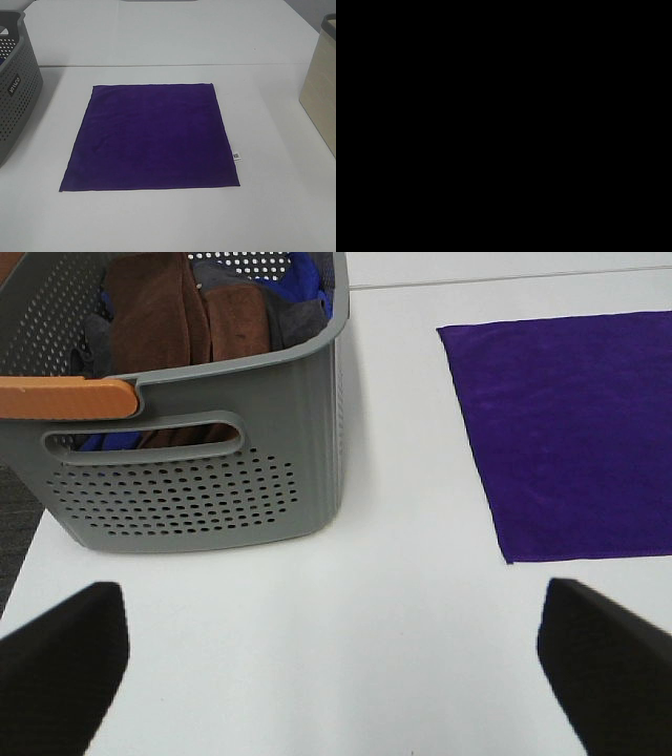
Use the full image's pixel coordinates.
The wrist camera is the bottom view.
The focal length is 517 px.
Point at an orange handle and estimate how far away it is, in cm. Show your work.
Location: (63, 397)
Opposite edges: (69, 376), (69, 420)
Size in the image = 420 - 376 = 44 px
Real size ≈ 2.6 cm
Distance from the camera = focal length × real size / size in the image = 517 × 2.6 / 44 = 30.6 cm
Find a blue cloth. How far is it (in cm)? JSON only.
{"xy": [306, 273], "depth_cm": 54.3}
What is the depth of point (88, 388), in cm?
27.7
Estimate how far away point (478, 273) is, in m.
0.703
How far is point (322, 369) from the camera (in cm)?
30.3
